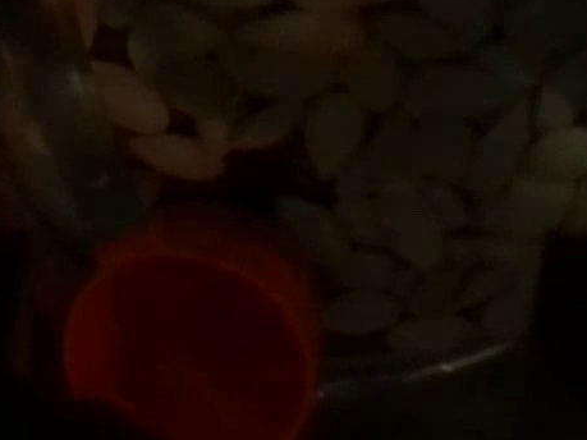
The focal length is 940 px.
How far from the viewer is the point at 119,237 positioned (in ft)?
0.648

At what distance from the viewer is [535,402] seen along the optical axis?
24.1 cm

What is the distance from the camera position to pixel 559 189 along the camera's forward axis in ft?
0.682

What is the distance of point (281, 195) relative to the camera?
213mm

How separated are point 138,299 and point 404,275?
0.207 ft

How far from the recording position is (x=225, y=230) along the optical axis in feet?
0.654

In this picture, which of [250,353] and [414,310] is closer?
[250,353]

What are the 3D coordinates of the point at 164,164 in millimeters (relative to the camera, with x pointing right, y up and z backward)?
(-29, 12, -208)

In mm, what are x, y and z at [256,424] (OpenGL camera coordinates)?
(-8, -42, -200)

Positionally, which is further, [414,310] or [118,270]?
[414,310]

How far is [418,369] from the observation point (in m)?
0.240

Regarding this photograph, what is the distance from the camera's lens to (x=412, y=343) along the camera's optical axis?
0.235 meters

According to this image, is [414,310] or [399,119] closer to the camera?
[399,119]

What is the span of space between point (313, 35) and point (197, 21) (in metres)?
0.023

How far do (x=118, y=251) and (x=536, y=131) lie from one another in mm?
87

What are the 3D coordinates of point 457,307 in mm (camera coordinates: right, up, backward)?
(36, -20, -228)

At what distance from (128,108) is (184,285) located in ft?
0.134

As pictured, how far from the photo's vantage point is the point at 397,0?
181mm

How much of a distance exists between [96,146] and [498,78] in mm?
81

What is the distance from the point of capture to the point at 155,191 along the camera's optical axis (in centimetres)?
21.2

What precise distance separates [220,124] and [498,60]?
56 mm
